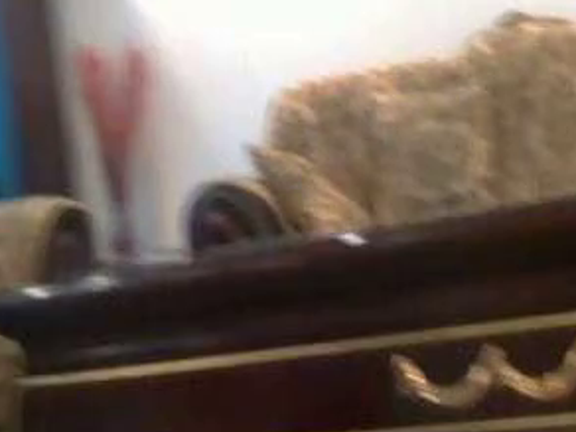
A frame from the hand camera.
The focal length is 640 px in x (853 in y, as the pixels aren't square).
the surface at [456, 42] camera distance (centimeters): 270.8
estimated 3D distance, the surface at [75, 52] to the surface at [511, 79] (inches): 81.3
